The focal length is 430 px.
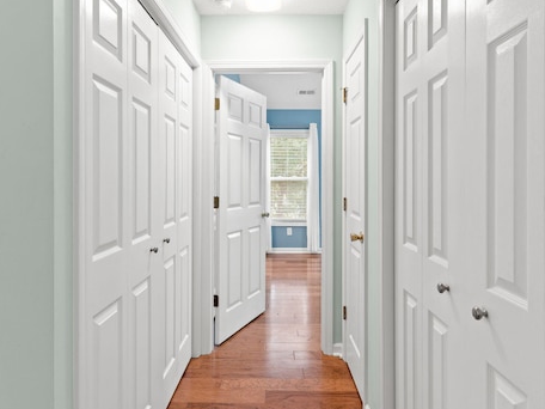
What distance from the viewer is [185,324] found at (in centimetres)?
284

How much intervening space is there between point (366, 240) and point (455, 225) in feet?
3.52

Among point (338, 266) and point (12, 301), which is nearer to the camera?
point (12, 301)

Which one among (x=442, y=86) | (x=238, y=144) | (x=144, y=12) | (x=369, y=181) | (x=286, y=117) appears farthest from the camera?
(x=286, y=117)

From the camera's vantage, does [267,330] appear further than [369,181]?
Yes

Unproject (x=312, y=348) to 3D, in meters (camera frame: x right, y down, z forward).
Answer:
(0.29, 1.04, 3.19)

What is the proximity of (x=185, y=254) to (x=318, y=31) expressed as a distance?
181 cm

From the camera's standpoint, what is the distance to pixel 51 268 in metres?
1.12

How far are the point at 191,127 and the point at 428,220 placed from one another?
190 centimetres

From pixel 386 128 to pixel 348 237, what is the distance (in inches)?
45.1

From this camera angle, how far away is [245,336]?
135 inches

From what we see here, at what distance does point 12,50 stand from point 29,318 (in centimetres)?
68

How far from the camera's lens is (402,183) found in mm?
1752

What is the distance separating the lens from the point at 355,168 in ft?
8.40

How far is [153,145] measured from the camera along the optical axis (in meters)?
2.01

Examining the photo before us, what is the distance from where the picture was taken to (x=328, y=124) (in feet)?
9.91

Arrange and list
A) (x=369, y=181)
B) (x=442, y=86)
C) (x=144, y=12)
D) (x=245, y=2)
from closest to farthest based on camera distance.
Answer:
(x=442, y=86)
(x=144, y=12)
(x=369, y=181)
(x=245, y=2)

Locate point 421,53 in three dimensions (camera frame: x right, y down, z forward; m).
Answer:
(0.52, -0.53, 1.50)

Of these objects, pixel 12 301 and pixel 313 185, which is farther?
pixel 313 185

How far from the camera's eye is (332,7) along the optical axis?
2917mm

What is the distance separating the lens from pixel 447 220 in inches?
51.4

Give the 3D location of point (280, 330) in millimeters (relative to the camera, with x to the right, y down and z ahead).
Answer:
(64, 1022, 3563)

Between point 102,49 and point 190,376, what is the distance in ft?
6.83
